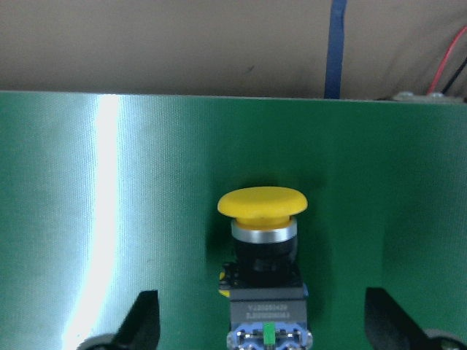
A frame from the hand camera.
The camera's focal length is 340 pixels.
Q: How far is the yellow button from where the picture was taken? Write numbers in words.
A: Fifteen centimetres.
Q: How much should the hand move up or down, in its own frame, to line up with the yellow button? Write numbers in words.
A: Four centimetres up.
